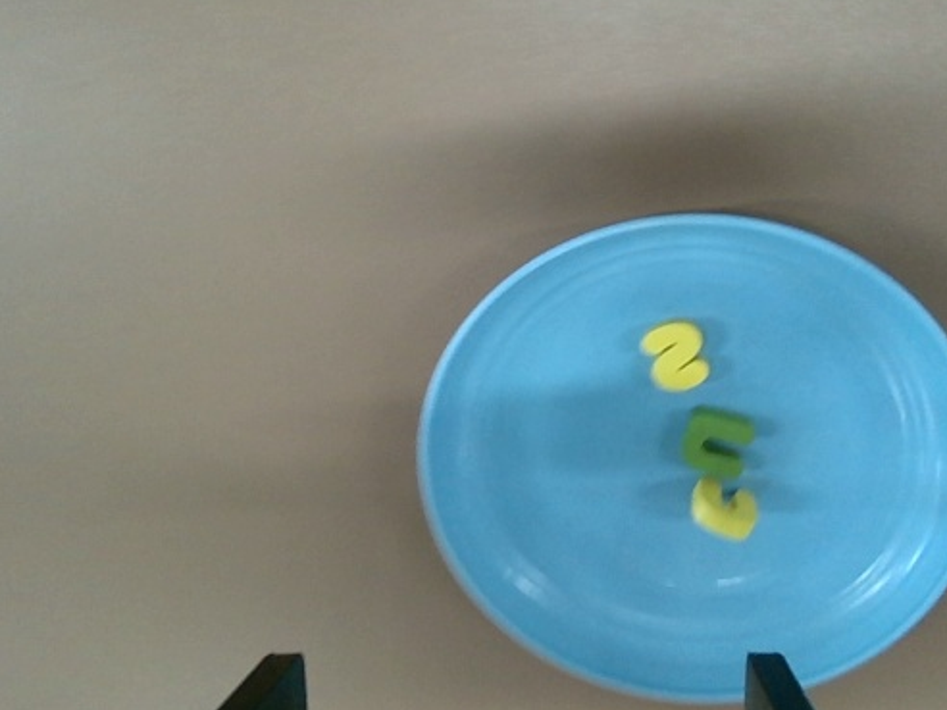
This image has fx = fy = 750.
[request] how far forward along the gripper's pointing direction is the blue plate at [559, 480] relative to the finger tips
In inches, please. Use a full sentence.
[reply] The axial distance from the jaws to the blue plate at [559, 480] is 4.8 in.
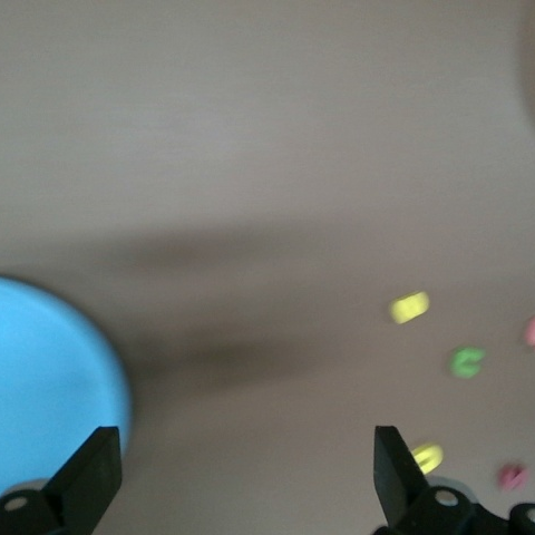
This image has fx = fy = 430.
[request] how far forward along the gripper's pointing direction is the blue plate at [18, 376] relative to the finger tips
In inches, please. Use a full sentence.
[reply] The axial distance from the jaws to the blue plate at [18, 376] is 5.1 in.
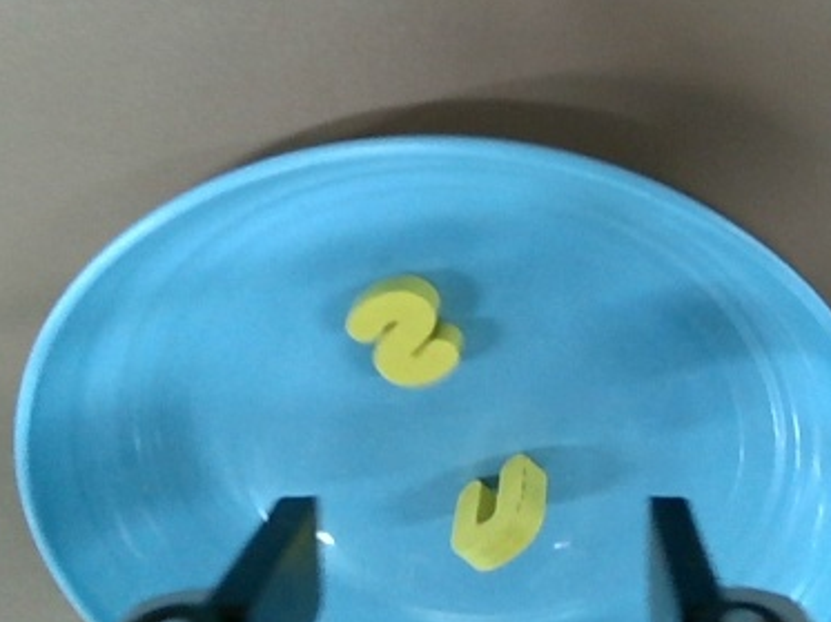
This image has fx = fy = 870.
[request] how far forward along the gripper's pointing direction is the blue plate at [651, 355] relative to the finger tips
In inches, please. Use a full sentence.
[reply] The axial distance from the jaws to the blue plate at [651, 355] is 1.3 in.
